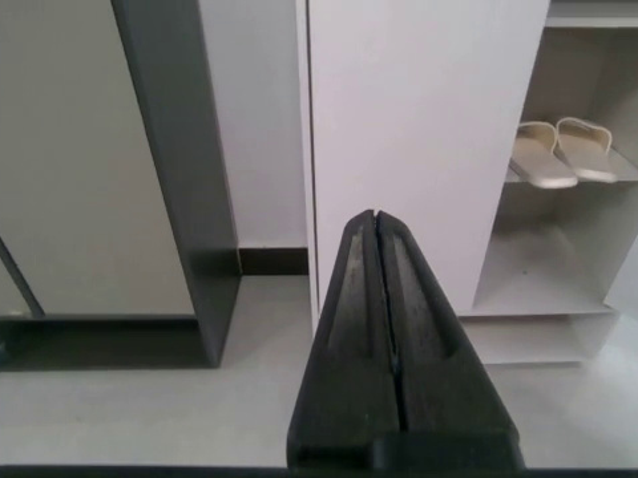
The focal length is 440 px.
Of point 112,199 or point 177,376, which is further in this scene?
point 177,376

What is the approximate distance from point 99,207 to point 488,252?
0.609 metres

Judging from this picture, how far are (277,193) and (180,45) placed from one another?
0.331 meters

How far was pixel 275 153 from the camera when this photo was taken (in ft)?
2.596

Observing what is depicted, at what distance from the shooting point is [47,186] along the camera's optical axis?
542 mm

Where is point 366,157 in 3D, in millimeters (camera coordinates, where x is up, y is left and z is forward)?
(96, -54, 512)

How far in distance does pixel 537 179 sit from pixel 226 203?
1.726 ft

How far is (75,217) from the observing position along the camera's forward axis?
568mm

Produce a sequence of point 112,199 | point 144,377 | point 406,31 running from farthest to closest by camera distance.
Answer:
point 144,377 > point 112,199 > point 406,31

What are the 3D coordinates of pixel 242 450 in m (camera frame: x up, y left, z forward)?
(-0.316, 0.115, 0.650)

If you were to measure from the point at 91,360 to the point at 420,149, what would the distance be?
65.3 centimetres

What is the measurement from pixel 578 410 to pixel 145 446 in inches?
26.86

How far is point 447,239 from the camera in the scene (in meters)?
0.581

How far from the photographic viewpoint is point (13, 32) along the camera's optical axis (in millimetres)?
439

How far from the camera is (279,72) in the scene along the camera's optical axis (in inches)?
27.81

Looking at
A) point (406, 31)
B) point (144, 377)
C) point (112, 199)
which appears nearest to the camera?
point (406, 31)

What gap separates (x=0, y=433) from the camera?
0.691 meters

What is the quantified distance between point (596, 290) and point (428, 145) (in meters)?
0.412

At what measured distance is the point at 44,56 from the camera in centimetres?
45.1

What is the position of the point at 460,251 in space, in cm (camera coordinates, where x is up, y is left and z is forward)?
(-1.7, -19.3, 59.2)

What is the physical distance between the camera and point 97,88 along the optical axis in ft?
1.537

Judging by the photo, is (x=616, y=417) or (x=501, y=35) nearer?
(x=501, y=35)

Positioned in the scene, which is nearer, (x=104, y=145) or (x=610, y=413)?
(x=104, y=145)
